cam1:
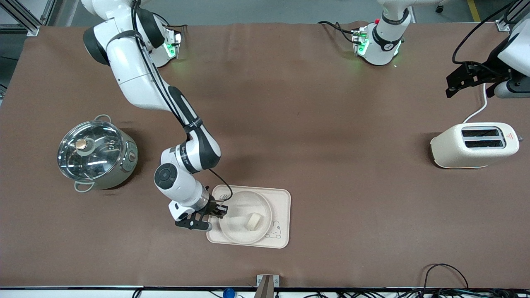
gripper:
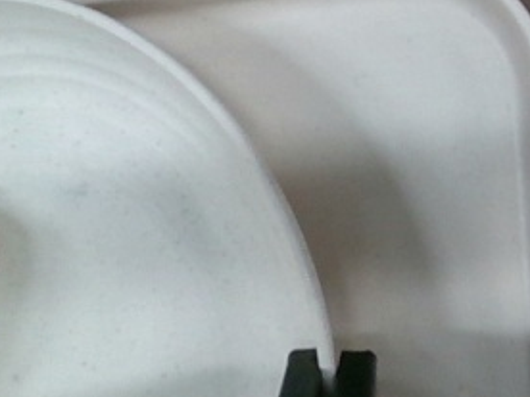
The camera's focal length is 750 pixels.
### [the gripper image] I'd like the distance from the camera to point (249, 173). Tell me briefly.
Somewhere near 16.9 centimeters.

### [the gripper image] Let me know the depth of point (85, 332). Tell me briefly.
The camera is 19.8 centimeters from point (85, 332).

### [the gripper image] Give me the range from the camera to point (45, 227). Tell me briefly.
19.8 centimeters from the camera.

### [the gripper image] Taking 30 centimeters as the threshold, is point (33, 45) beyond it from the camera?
No.

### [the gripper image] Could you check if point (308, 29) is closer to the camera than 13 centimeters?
No.

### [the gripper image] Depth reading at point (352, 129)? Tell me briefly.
Close to 17.1 centimeters.

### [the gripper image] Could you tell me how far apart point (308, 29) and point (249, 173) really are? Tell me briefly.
Looks like 3.7 centimeters.

